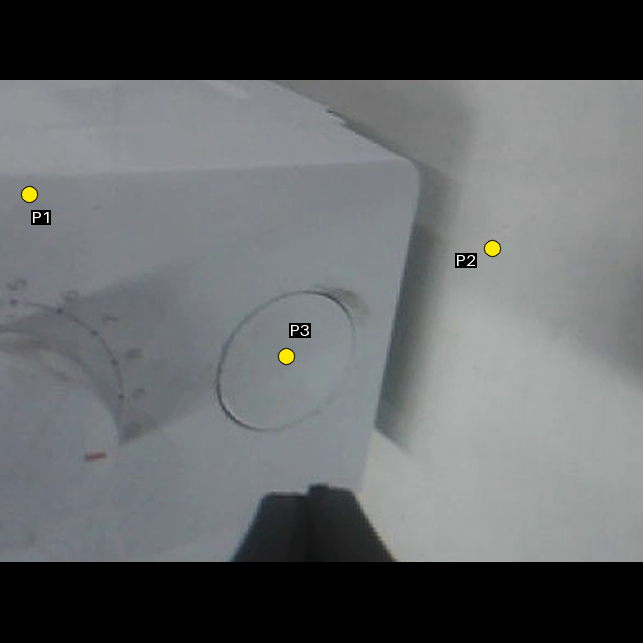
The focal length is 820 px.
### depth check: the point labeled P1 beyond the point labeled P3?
no

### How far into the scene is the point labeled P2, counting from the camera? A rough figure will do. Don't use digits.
nineteen centimetres

